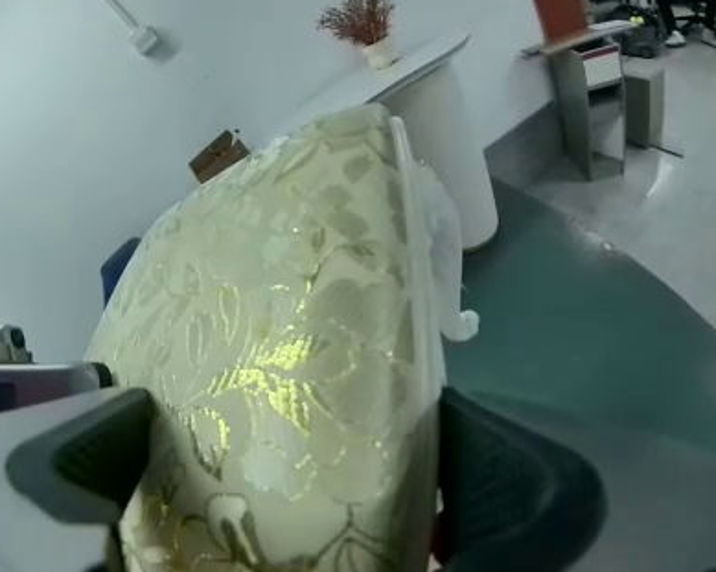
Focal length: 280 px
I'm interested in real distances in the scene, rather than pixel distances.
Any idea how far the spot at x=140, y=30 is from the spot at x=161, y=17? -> 0.091 m
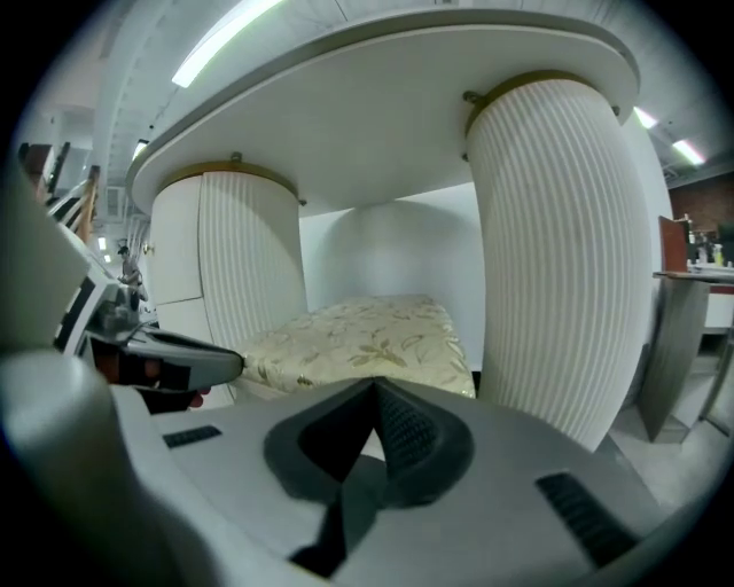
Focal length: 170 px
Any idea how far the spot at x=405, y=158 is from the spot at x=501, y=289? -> 0.323 m
